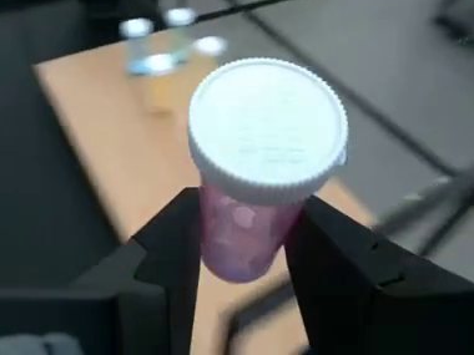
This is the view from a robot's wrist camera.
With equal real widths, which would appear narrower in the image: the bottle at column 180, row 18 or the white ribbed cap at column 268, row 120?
the bottle

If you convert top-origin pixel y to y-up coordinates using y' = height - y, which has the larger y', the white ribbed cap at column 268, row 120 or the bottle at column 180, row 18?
the bottle

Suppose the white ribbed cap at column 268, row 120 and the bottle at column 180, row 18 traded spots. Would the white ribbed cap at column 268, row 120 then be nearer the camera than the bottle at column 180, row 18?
no

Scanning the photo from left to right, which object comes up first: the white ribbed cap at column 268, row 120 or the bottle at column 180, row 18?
the bottle

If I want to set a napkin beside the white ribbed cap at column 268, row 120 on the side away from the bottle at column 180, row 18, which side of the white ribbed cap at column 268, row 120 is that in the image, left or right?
right

